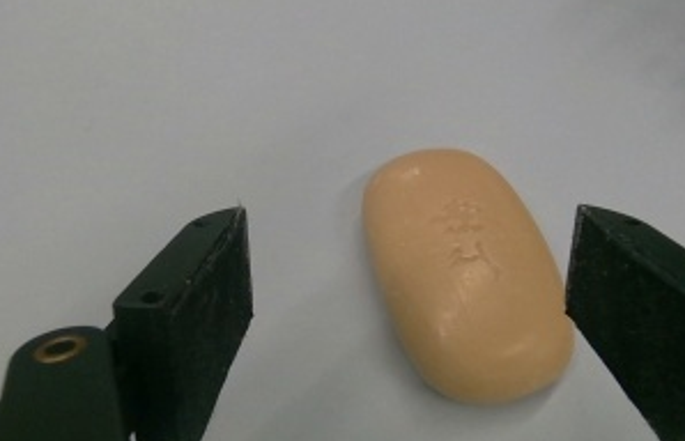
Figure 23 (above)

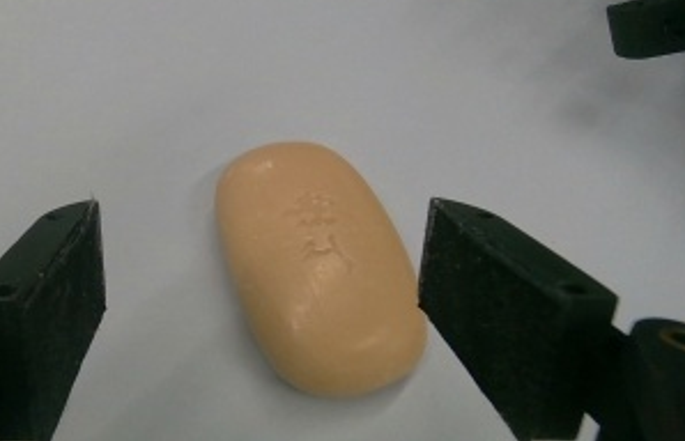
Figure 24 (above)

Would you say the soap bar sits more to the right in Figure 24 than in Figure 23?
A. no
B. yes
A.
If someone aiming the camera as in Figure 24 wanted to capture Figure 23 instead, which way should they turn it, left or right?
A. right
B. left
B.
